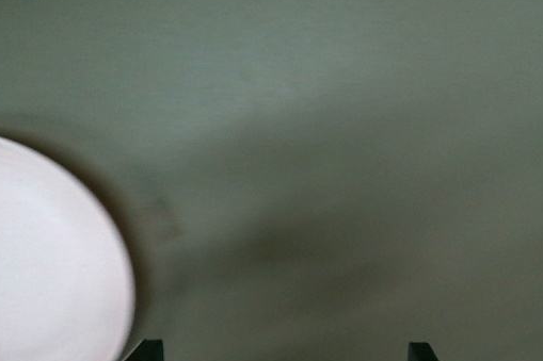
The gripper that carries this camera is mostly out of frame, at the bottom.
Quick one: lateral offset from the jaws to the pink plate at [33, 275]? Left 175mm.
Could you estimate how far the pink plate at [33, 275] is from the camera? 270mm.
